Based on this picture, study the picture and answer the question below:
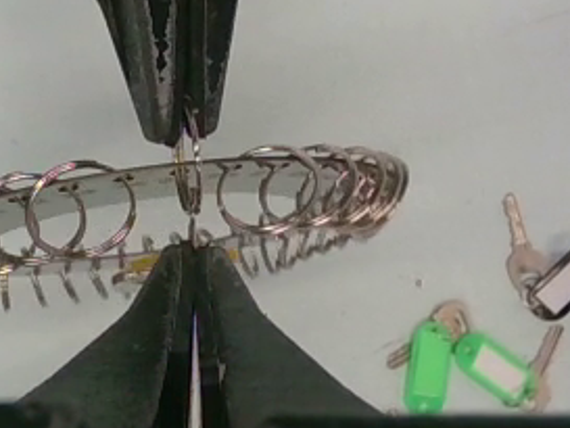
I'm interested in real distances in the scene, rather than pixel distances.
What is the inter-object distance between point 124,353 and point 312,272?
32.5cm

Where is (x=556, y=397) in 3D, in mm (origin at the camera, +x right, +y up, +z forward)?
(139, -94, 442)

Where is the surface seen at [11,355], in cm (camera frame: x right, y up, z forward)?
(-12.2, -6.3, 35.7)

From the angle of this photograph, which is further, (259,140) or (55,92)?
(259,140)

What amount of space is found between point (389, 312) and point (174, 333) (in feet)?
1.102

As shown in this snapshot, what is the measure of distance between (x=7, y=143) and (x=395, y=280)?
0.208 metres

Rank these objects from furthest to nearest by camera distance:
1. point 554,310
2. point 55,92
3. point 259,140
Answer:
point 554,310 → point 259,140 → point 55,92

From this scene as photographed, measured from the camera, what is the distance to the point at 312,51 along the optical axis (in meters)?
0.442

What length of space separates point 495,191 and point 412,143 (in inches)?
2.18

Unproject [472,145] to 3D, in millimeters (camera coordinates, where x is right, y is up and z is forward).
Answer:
(104, 39, 467)

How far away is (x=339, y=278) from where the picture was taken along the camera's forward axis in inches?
16.58

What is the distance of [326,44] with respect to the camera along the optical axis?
44.6 centimetres

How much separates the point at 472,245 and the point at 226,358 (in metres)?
0.377

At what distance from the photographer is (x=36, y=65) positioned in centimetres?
38.4

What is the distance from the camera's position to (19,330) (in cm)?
36.0

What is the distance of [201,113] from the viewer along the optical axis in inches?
6.08

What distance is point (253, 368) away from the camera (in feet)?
0.295

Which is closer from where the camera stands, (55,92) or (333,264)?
(55,92)

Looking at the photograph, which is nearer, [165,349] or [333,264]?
[165,349]

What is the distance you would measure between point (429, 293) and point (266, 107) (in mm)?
129

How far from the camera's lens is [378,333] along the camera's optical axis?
1.389 feet

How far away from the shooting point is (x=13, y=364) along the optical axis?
14.02 inches

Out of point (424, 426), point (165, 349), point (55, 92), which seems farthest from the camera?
point (55, 92)
